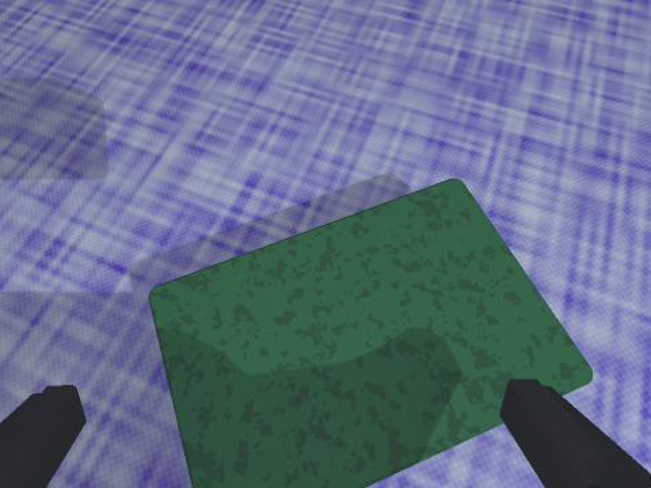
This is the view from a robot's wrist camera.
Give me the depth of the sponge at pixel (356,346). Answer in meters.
0.113 m
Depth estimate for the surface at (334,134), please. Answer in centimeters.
18.0 cm
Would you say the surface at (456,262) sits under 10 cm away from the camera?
No
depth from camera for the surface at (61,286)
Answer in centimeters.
14.4 cm
